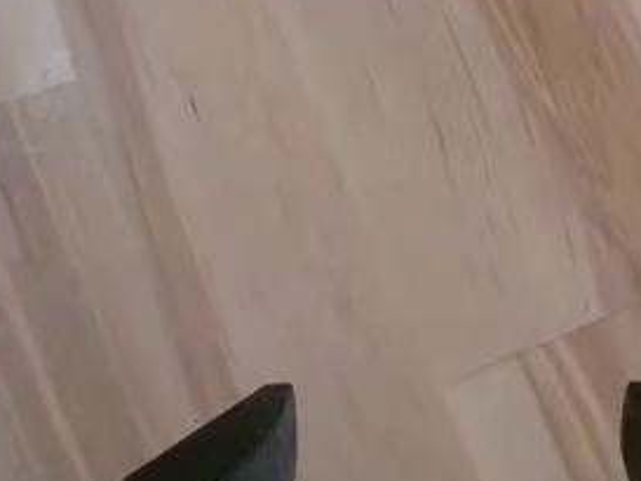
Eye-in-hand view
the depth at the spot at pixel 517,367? around 0.149 m
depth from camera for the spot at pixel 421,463 around 0.143 m
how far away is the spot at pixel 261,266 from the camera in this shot around 0.155 m
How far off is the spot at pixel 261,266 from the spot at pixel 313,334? around 0.017 m
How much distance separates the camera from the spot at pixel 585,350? around 0.150 m
